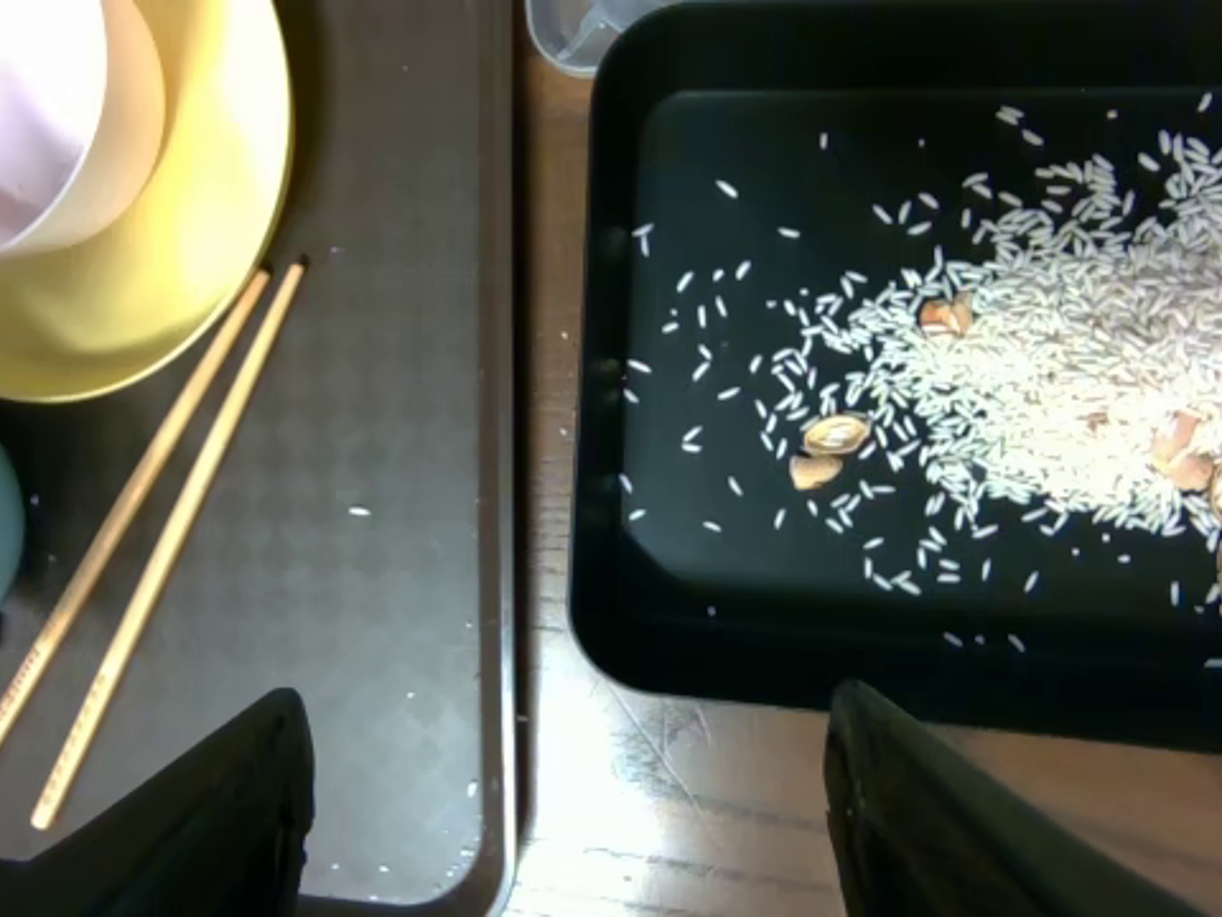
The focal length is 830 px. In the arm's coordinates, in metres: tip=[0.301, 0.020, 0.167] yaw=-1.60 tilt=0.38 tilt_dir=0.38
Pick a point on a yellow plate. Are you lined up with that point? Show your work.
Yellow plate: at (47, 327)
Where the gripper would land: (641, 520)
Offset right in the image ≈ -0.212 m
Offset up in the image ≈ 0.063 m
Image right, in the arm's axes = (cos(yaw), sin(yaw)) = (cos(-1.60), sin(-1.60)) = (-0.029, -1.000)
Image up, in the arm's axes = (-sin(yaw), cos(yaw)) = (1.000, -0.029)
Move = offset right × image right + offset up × image up = -0.212 × (-0.029, -1.000) + 0.063 × (1.000, -0.029) = (0.069, 0.210) m
Target = tip + move = (0.301, 0.020) + (0.069, 0.210) = (0.370, 0.230) m
Distance to move = √(0.069² + 0.210²) = 0.221 m
Lined up (within 0.02 m)? 0.221 ≥ 0.02, so no
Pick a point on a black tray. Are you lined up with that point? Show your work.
Black tray: at (739, 615)
Where the gripper would land: (641, 520)
Offset right in the image ≈ 0.032 m
Offset up in the image ≈ -0.030 m
Image right, in the arm's axes = (cos(yaw), sin(yaw)) = (cos(-1.60), sin(-1.60)) = (-0.029, -1.000)
Image up, in the arm's axes = (-sin(yaw), cos(yaw)) = (1.000, -0.029)
Move = offset right × image right + offset up × image up = 0.032 × (-0.029, -1.000) + (-0.030) × (1.000, -0.029) = (-0.031, -0.031) m
Target = tip + move = (0.301, 0.020) + (-0.031, -0.031) = (0.270, -0.011) m
Distance to move = √((-0.031)² + (-0.031)²) = 0.044 m
Lined up (within 0.02 m)? 0.044 ≥ 0.02, so no
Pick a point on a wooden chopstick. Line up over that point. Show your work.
Wooden chopstick: at (194, 390)
Where the gripper would land: (641, 520)
Offset right in the image ≈ -0.156 m
Offset up in the image ≈ 0.040 m
Image right, in the arm's axes = (cos(yaw), sin(yaw)) = (cos(-1.60), sin(-1.60)) = (-0.029, -1.000)
Image up, in the arm's axes = (-sin(yaw), cos(yaw)) = (1.000, -0.029)
Move = offset right × image right + offset up × image up = -0.156 × (-0.029, -1.000) + 0.040 × (1.000, -0.029) = (0.045, 0.155) m
Target = tip + move = (0.301, 0.020) + (0.045, 0.155) = (0.346, 0.175) m
Distance to move = √(0.045² + 0.155²) = 0.161 m
Lined up before moving (within 0.02 m)? 0.161 ≥ 0.02, so no
